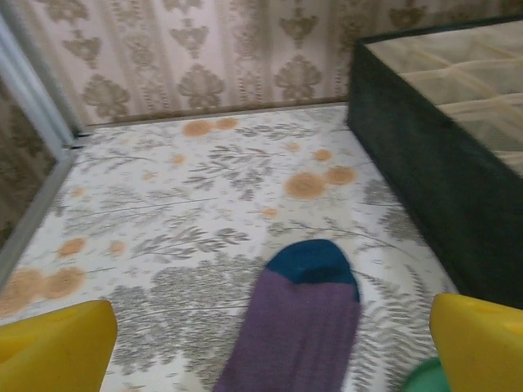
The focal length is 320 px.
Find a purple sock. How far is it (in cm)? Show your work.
Location: (298, 326)
Edges: (248, 307), (351, 348)
Apparent span = √((351 - 248)² + (348 - 307)²) = 111 px
Physical span ≈ 7.7 cm
Distance from the camera = focal length · physical span / apparent span = 320 · 7.7 / 111 = 22.2 cm
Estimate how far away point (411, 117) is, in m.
0.26
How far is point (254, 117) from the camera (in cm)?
44.1
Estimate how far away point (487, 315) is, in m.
0.07
